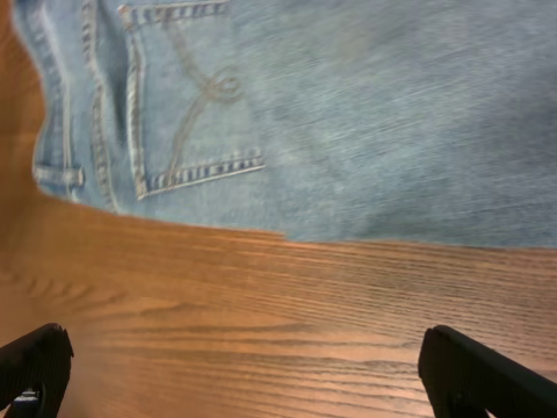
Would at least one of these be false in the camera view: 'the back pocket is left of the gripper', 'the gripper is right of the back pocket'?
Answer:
no
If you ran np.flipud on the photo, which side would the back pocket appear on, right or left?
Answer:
left
